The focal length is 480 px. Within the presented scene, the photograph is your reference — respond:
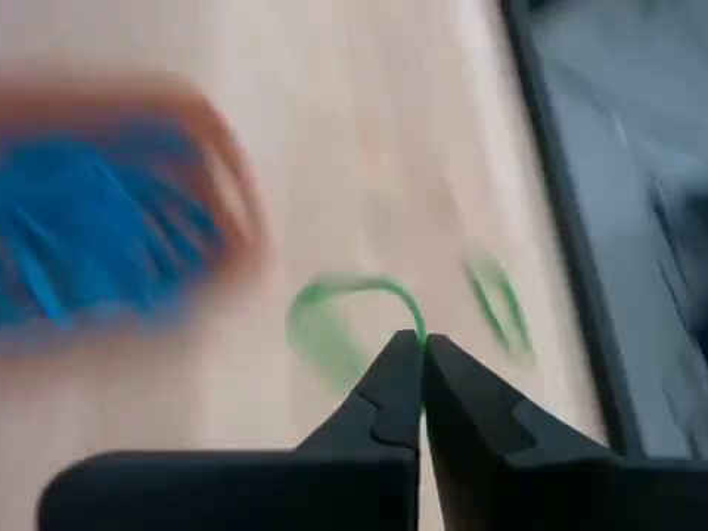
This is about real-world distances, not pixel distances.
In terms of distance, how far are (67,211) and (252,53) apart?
18.3cm

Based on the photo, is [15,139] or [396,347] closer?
[396,347]

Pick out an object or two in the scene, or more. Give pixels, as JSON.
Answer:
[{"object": "thin green rubber band", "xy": [351, 301]}]

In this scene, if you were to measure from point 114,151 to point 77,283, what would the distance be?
6.3 centimetres

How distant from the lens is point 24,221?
19.9cm

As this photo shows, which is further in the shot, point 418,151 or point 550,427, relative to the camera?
point 418,151

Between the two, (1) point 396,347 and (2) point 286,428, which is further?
(2) point 286,428

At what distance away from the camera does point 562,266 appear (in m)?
0.404

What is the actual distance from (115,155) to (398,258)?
177 mm

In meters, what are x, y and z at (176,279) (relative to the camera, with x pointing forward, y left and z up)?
(0.225, 0.081, -0.006)

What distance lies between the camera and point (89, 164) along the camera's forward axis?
212 mm

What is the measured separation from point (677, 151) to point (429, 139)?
190.1 cm

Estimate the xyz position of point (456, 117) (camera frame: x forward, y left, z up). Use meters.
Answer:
(0.410, -0.089, 0.128)

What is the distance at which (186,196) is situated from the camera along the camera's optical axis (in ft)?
0.780

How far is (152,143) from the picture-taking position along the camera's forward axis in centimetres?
22.9

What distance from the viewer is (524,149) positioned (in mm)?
439

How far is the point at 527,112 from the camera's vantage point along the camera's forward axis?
0.464 meters

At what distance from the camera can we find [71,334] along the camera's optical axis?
0.728 feet
